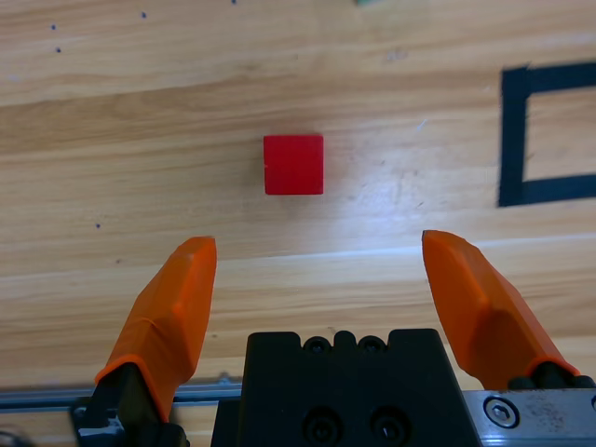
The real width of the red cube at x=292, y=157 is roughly 3.9 cm.
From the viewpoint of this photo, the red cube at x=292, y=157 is 24.5 cm away.
